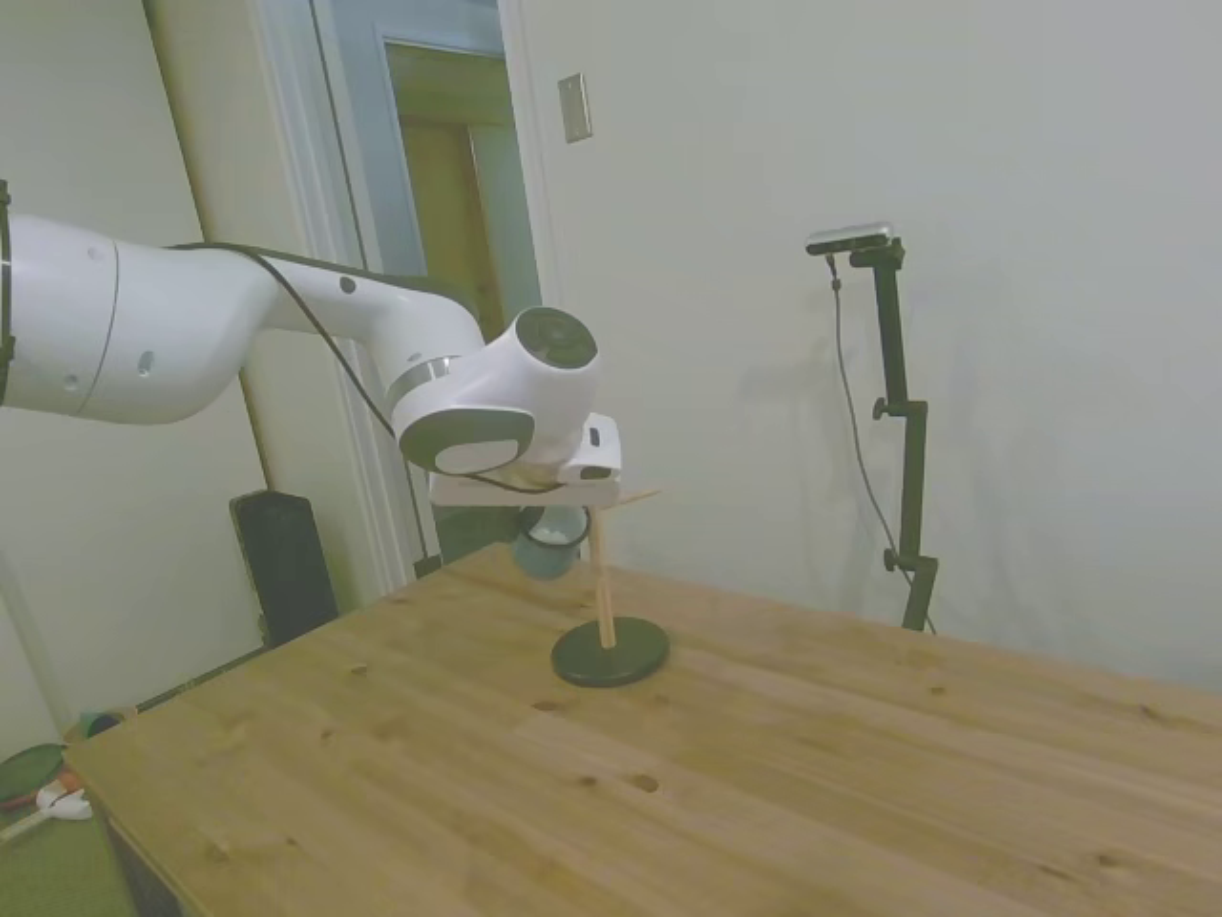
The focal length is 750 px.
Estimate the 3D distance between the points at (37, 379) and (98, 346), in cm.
3.4
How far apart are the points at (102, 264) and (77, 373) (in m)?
0.062
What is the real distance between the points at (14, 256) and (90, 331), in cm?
4.8
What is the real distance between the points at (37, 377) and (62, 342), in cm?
2.4
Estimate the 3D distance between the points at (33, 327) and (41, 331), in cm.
0.4
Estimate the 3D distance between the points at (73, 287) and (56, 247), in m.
0.025
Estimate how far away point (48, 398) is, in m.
0.418
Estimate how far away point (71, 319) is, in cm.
40.1
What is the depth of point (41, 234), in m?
0.404
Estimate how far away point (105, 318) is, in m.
0.412
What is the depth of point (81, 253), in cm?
41.2
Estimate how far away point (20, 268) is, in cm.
38.8
